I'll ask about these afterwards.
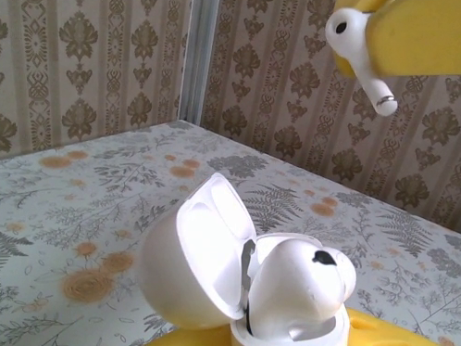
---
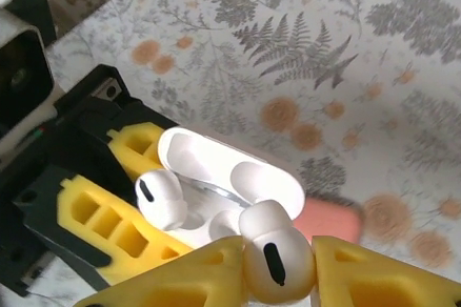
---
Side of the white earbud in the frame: left.
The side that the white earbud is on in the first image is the right.
